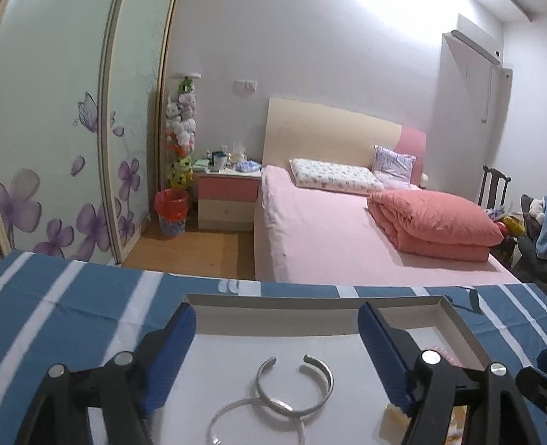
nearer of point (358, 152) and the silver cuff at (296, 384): the silver cuff at (296, 384)
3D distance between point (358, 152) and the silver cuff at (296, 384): 2.08m
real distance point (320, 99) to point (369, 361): 2.04m
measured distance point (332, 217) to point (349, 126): 1.02m
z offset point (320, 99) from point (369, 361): 1.68m
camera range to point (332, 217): 1.33m
